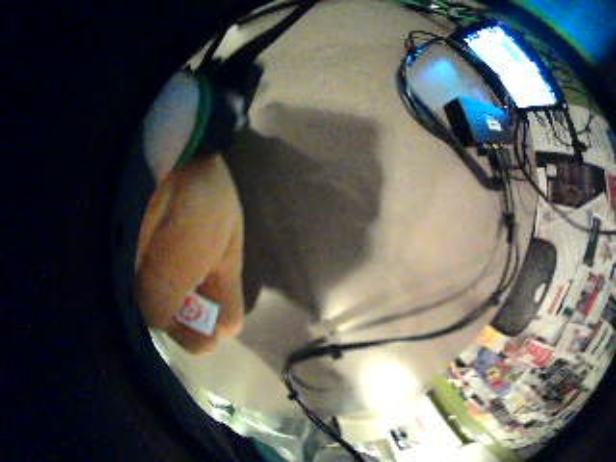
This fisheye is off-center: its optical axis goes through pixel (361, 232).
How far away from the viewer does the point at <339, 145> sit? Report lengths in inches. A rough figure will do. 3 in
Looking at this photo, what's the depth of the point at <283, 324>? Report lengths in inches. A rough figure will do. 4 in
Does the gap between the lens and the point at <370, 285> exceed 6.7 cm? Yes
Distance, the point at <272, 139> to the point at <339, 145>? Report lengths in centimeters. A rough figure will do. 4 cm
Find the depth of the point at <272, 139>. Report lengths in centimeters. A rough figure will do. 7 cm
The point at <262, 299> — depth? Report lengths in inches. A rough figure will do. 3 in
